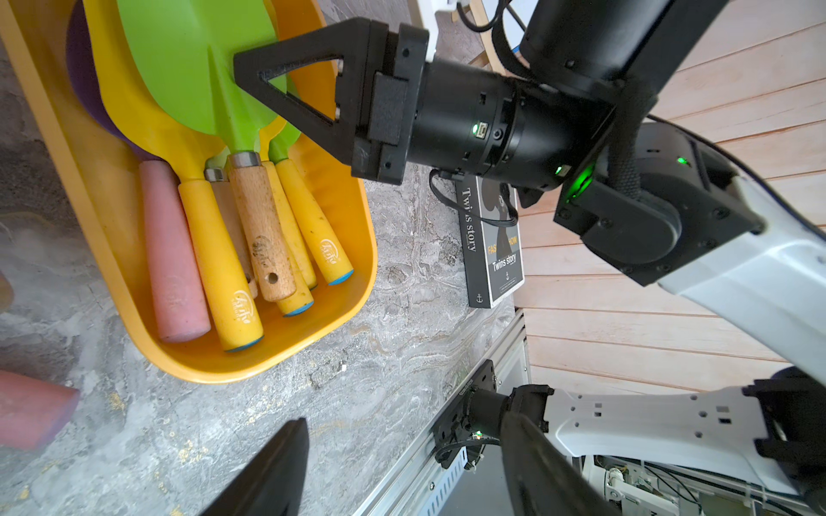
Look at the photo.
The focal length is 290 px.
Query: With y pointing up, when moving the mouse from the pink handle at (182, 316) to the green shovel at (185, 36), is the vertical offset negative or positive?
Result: positive
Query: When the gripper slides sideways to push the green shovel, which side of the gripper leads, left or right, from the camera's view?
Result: left
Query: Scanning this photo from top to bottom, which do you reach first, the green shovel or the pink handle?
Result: the green shovel
